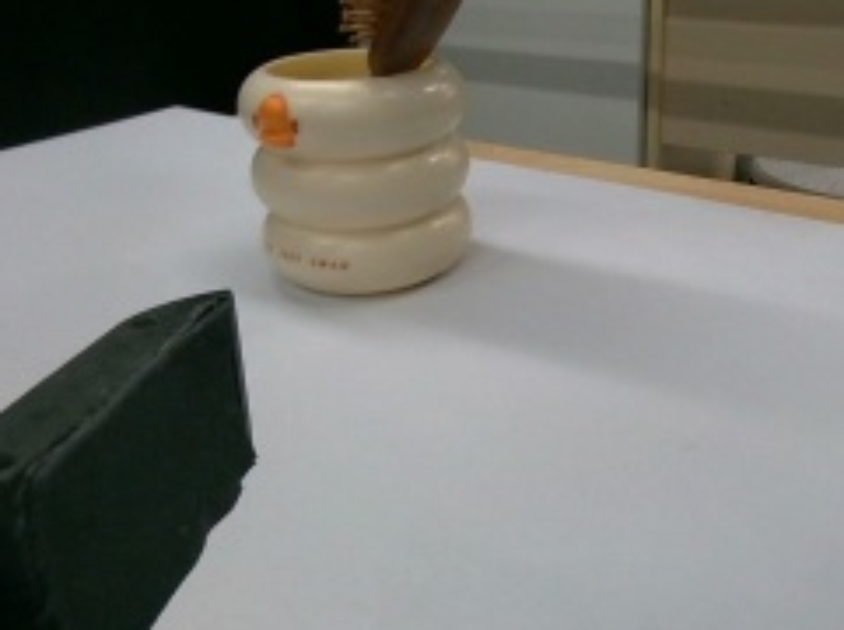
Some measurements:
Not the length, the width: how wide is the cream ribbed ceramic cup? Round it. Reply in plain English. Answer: Side to side, the width of the cream ribbed ceramic cup is about 10 cm.
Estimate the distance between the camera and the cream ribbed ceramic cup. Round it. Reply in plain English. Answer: Looking through the camera, the cream ribbed ceramic cup is about 32 cm away.
